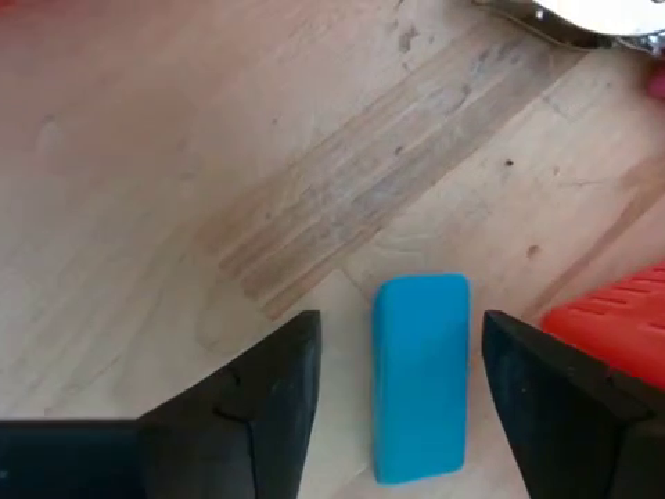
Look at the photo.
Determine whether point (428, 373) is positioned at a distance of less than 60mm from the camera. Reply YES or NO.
NO
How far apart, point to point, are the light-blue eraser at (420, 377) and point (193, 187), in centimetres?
6.5cm
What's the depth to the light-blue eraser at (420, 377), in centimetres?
10.2cm
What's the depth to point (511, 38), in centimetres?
10.0cm
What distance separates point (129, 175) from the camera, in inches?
3.5in
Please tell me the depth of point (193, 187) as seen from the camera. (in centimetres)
9.2cm
